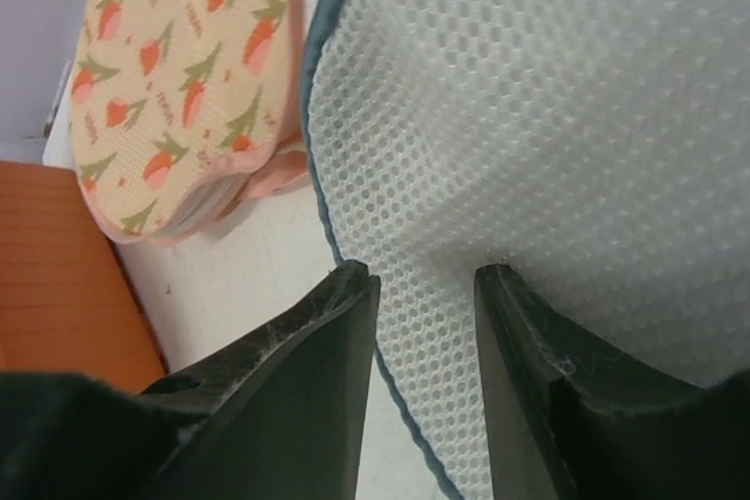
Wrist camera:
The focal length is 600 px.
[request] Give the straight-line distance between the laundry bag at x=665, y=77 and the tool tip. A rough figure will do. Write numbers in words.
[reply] Eight centimetres
